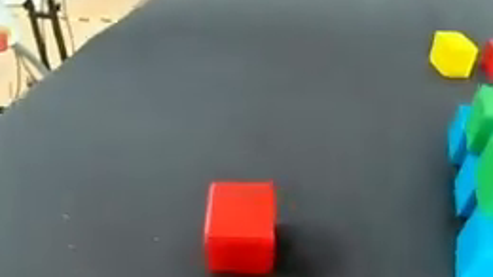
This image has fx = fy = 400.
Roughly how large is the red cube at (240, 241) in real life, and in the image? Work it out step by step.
Real size ≈ 4.2 cm
Edges: (240, 183), (240, 274)
Size in pixels = 274 − 183 = 91 px
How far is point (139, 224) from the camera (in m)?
0.200
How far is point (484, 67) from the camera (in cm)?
34.7
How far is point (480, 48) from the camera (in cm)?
38.2
